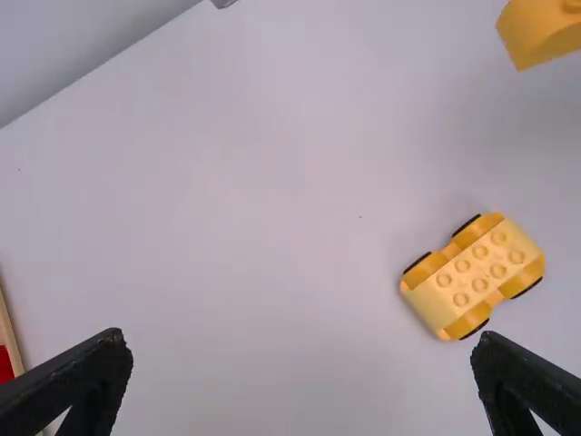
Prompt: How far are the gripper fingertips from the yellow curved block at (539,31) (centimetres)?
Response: 16.9

